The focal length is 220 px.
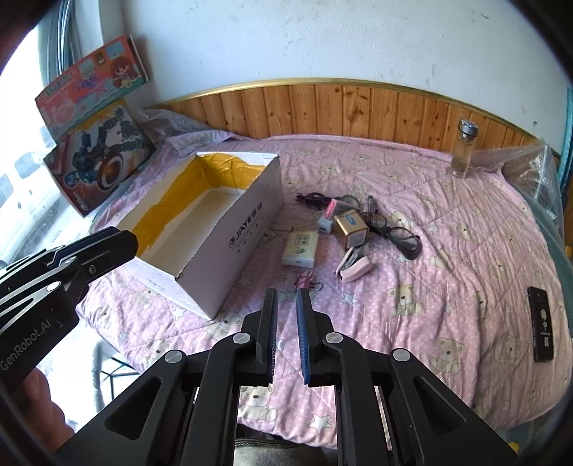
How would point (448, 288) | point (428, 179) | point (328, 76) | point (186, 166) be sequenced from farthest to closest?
point (328, 76) > point (428, 179) > point (186, 166) > point (448, 288)

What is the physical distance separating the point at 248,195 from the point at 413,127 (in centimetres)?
62.9

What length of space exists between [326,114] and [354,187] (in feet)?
1.09

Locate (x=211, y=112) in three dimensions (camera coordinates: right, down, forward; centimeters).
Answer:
(-29.8, -51.2, 76.7)

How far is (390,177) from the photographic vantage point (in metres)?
0.53

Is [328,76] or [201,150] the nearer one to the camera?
[328,76]

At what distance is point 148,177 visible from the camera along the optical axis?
0.69 meters

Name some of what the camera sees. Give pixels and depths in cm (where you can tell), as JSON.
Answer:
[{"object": "black remote", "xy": [542, 328]}, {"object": "pink stapler", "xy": [354, 267], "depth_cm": 33.4}, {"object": "tissue pack", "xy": [301, 247], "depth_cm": 37.1}, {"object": "glass bottle", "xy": [463, 148]}, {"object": "gold box", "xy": [353, 229], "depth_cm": 35.9}]

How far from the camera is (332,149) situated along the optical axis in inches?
26.50

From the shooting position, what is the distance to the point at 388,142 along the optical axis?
64.7cm

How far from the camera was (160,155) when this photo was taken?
29.99 inches

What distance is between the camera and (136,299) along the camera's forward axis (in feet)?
1.16

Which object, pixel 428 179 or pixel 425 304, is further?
pixel 428 179

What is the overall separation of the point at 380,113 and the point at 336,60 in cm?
22.8

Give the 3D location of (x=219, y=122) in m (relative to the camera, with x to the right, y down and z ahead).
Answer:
(-0.263, -0.472, 0.794)

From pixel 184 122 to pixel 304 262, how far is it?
0.80 m

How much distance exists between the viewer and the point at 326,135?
0.72m

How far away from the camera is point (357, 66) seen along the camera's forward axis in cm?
50.8
